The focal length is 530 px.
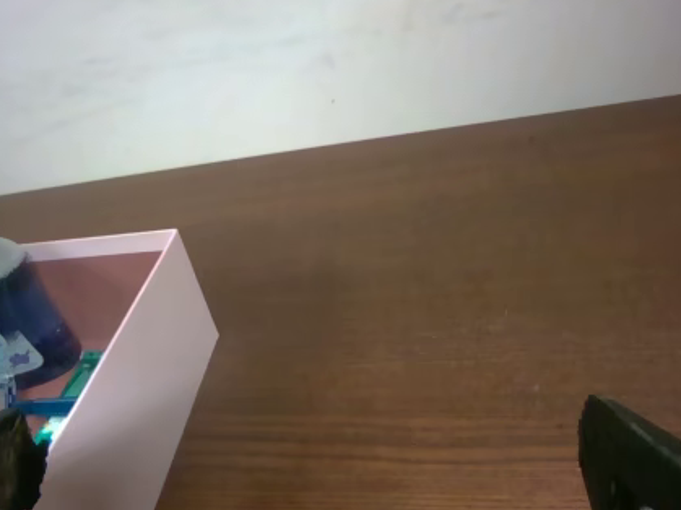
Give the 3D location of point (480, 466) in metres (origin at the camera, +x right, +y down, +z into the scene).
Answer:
(0.067, 0.103, 0.267)

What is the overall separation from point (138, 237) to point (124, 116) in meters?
0.35

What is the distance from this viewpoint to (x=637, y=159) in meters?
0.48

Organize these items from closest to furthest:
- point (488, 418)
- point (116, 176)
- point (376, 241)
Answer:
point (488, 418), point (376, 241), point (116, 176)

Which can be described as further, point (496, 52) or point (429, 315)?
point (496, 52)

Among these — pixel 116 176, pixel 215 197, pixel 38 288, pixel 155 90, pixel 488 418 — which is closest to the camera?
pixel 488 418

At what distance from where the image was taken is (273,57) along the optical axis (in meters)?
0.57

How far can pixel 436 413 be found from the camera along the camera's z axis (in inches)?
11.65

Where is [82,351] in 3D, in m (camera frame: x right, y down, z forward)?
(-0.193, 0.072, 0.377)

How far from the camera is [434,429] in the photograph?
28.7 centimetres

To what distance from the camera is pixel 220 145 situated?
63.0 cm

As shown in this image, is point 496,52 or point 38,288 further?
point 496,52

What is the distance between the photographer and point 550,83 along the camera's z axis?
1.884ft

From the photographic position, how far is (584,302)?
1.149 feet

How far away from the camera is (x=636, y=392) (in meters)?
0.29

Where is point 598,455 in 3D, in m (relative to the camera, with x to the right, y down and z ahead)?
(0.042, 0.033, 0.091)

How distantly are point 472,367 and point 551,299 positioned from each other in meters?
0.08

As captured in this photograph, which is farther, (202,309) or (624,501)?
(202,309)

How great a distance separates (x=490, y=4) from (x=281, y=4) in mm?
209

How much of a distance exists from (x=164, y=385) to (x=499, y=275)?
23.7 centimetres

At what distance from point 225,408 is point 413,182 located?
0.29m

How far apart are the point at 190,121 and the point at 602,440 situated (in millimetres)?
600

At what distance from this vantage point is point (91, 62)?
578 mm
